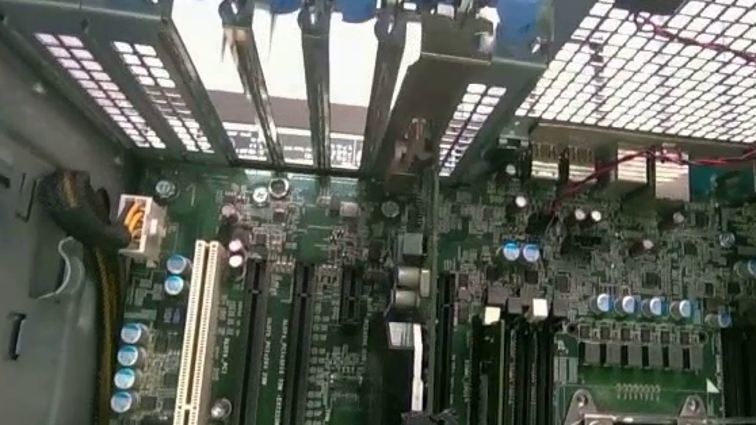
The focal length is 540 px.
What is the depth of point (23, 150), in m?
0.16
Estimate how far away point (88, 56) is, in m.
0.15
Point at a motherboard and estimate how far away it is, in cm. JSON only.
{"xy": [305, 310], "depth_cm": 23.4}
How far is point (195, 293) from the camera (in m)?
0.22
